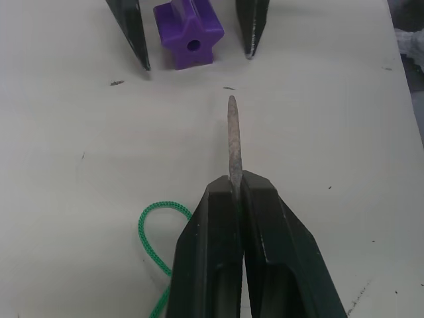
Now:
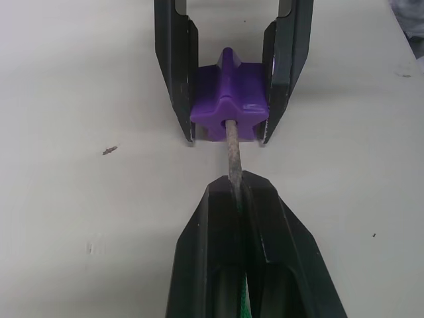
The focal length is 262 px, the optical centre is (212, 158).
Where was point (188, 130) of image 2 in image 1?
moved
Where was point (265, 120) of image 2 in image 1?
moved
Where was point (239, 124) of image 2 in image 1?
moved
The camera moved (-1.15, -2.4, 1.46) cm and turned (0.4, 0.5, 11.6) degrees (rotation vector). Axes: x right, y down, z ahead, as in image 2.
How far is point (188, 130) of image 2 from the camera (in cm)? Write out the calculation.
Same point in image 1: it moved, so can't triangulate
Depth ≈ 11.0 cm
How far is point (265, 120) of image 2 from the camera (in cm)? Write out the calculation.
Same point in image 1: it moved, so can't triangulate
Depth ≈ 10.9 cm
